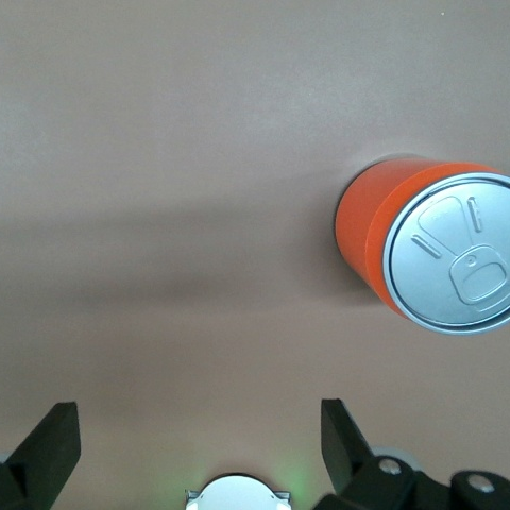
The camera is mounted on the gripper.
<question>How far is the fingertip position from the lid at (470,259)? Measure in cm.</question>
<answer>35.0cm.</answer>
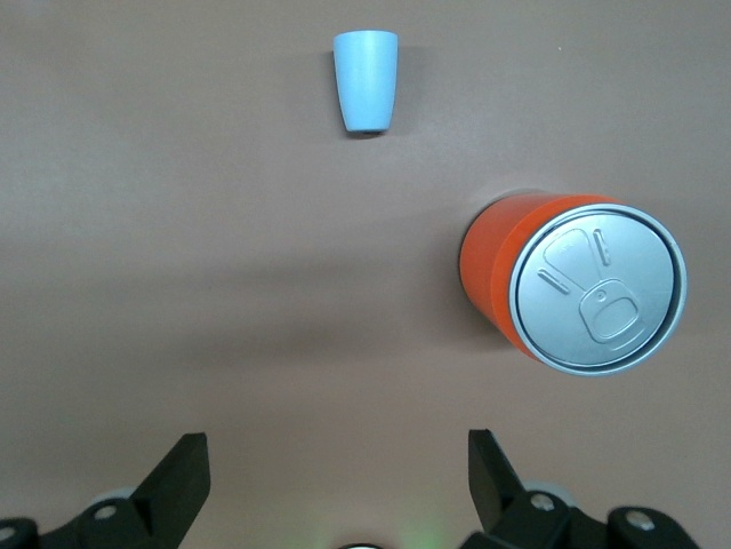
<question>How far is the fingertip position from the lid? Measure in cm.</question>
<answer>33.8cm.</answer>
